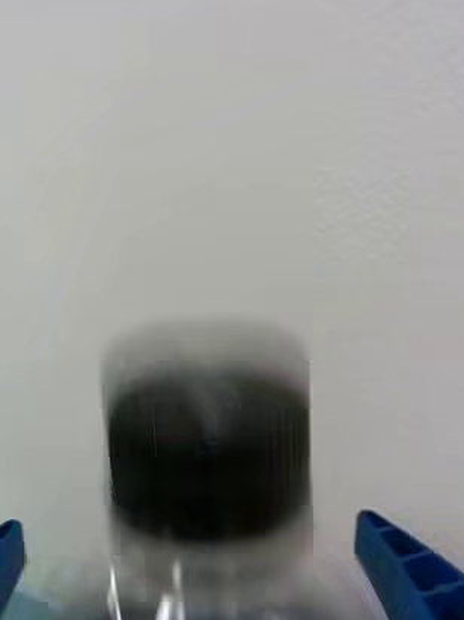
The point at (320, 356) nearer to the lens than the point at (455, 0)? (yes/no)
No
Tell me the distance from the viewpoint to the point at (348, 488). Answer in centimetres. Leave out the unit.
20.5
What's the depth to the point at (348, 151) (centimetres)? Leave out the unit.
18.1
